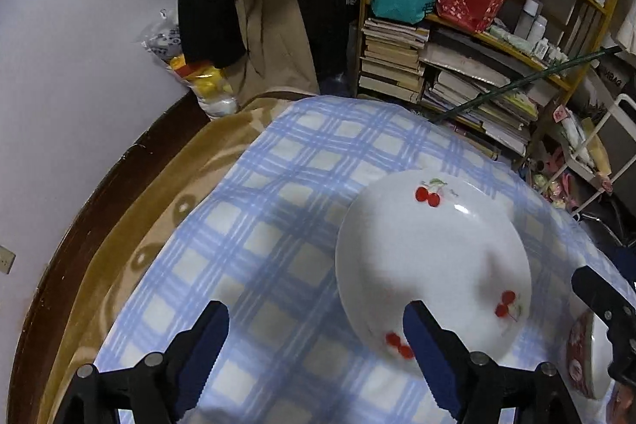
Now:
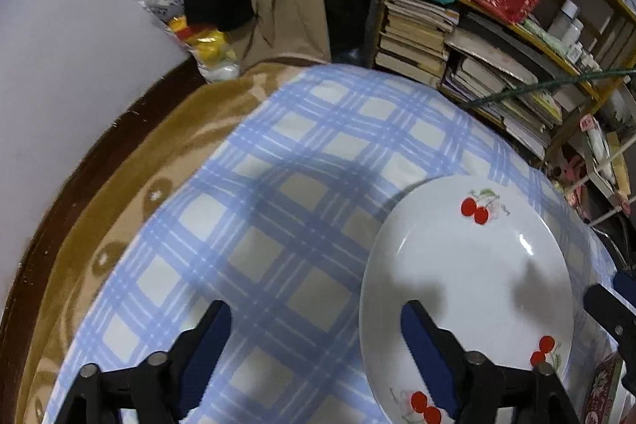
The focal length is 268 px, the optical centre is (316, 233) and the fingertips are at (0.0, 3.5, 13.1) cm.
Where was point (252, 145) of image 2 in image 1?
[256, 165]
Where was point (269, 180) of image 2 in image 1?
[270, 188]
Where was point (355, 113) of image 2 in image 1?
[332, 135]
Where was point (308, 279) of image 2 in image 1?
[301, 252]
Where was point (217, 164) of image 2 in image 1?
[230, 181]
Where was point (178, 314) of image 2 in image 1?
[207, 288]
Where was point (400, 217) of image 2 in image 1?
[363, 204]
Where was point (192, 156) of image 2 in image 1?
[210, 177]
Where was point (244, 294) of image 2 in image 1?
[257, 266]
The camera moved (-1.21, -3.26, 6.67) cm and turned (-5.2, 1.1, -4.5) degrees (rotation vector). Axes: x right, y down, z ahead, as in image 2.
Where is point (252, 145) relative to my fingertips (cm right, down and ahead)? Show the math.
In image 1: (256, 165)
Lens distortion: too large to triangulate
Estimated depth ≈ 20.6 cm
Right of the camera ≈ -5.3 cm
Down from the camera ≈ -7.2 cm
Offset = (right, down, depth) - fingertips = (-5.3, -7.2, 20.6) - (0.0, 3.5, 13.1) = (-5.3, -10.7, 7.5) cm
Between the fingers? no
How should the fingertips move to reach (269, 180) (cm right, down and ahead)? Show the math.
In image 1: (270, 188)
Lens distortion: small
Without the rotation = (270, 188) rotated by (5.2, -1.1, 4.5) degrees = (268, 159)
Disparity in y = 159 - 180 = -21 px
Pixels from centre = 159 - 233 = -74 px
Depth = (focal length × move down - pixels from centre × move ahead) / disparity = (268 × (-3.26) - (-74) × 6.67) / (-21) = (-873.68 - (-493.58)) / (-21) = -380.1 / (-21) = 18.1 cm
Right of the camera ≈ -3.3 cm
Down from the camera ≈ -3.7 cm
Offset = (right, down, depth) - fingertips = (-3.3, -3.7, 18.1) - (0.0, 3.5, 13.1) = (-3.3, -7.2, 5.0) cm
Between the fingers? no
